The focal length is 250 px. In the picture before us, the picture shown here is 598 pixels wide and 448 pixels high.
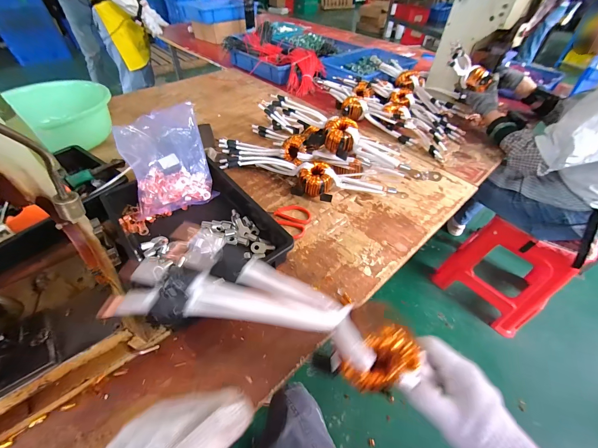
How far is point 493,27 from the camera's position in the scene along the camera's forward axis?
2.702ft

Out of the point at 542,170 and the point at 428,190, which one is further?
the point at 542,170

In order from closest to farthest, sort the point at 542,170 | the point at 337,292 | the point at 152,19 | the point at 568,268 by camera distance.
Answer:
the point at 337,292 → the point at 542,170 → the point at 568,268 → the point at 152,19

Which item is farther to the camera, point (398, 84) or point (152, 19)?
point (152, 19)

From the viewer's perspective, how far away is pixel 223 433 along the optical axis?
0.165 m

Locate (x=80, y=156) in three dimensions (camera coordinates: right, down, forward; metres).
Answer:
(-0.582, -0.180, 0.676)

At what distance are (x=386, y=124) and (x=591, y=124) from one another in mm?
495

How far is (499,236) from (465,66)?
65.6 centimetres

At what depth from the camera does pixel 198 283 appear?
9.65 inches

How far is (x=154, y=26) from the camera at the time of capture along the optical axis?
5.850 feet

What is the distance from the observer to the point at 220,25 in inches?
62.84

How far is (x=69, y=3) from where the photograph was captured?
185.7 cm

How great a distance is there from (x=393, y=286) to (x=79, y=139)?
129.5 cm

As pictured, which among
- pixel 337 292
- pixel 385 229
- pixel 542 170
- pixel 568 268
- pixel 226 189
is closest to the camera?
pixel 337 292

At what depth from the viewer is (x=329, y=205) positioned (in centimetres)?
62.3

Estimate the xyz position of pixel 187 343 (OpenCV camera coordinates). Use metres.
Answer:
(-0.179, 0.192, 0.408)

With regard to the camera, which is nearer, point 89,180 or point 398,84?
point 89,180

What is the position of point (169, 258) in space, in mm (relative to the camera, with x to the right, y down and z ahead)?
(-253, 68, 499)

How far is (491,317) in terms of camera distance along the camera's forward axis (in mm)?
1132

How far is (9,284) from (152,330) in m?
0.294

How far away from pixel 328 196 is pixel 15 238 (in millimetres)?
611

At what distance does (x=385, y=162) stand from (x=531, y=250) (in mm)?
826

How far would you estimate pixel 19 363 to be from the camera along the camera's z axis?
30.6 centimetres
